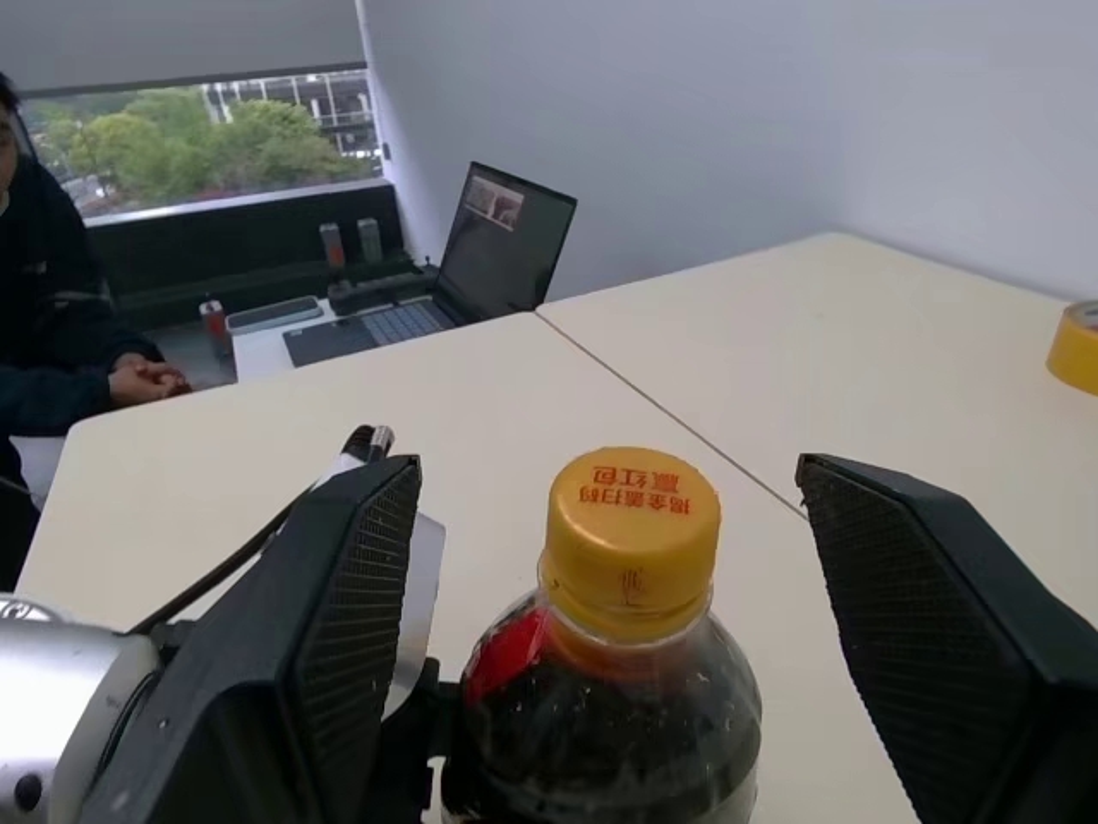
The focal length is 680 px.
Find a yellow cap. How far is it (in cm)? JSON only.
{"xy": [635, 515], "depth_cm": 8.6}
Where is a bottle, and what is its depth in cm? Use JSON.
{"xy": [611, 704], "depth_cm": 9.8}
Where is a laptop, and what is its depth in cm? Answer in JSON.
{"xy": [508, 230], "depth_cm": 93.5}
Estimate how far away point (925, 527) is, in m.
0.07
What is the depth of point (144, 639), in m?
0.15
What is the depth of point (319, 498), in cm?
8.0
